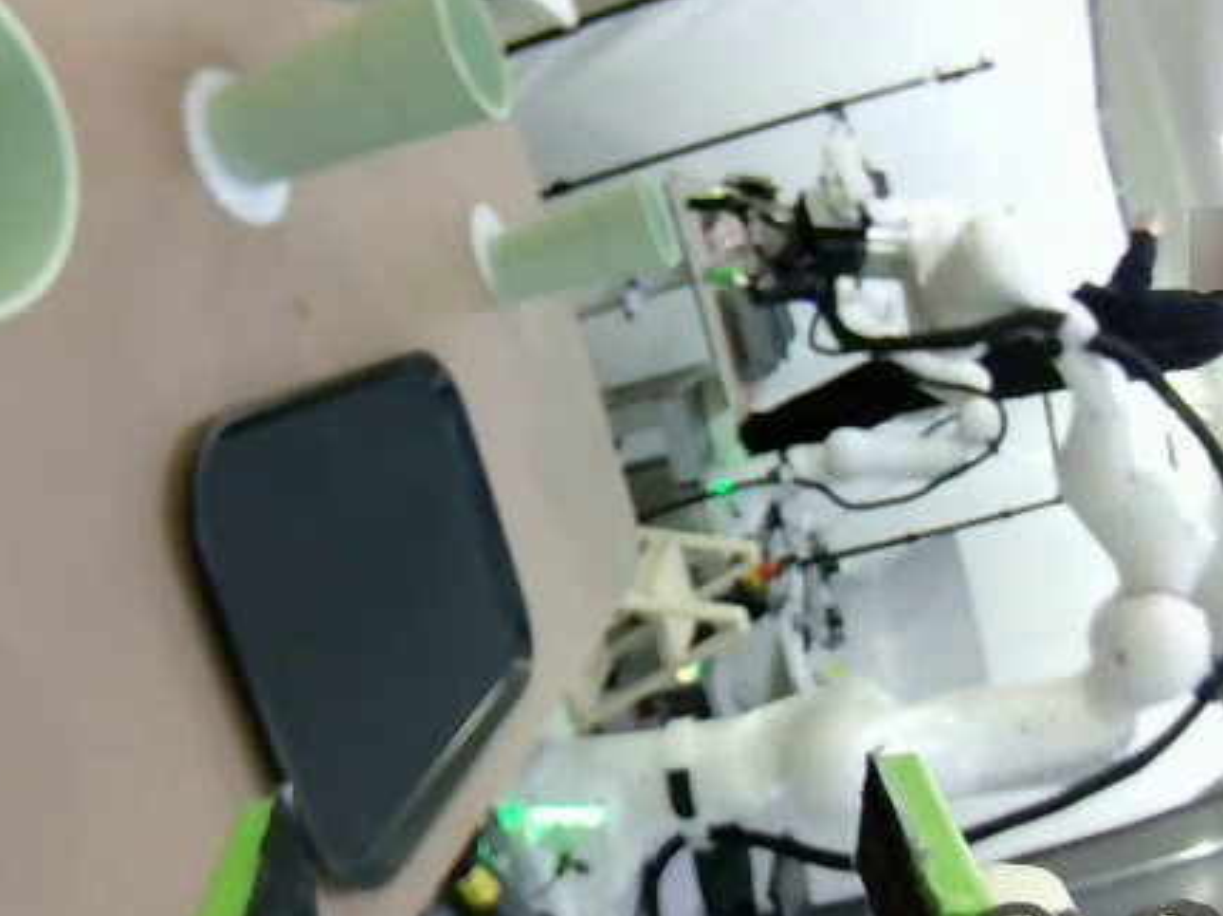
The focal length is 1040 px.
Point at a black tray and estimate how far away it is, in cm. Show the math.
Location: (356, 567)
Edge pixels: (300, 392), (434, 818)
Size in the image = sqrt((434 - 300)**2 + (818 - 392)**2) = 447 px
Actual size ~ 26.5 cm
Depth = focal length * actual size / size in the image = 1040 * 26.5 / 447 = 61.7 cm
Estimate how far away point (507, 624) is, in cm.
77.6
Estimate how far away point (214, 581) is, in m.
0.47
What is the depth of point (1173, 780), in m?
2.69
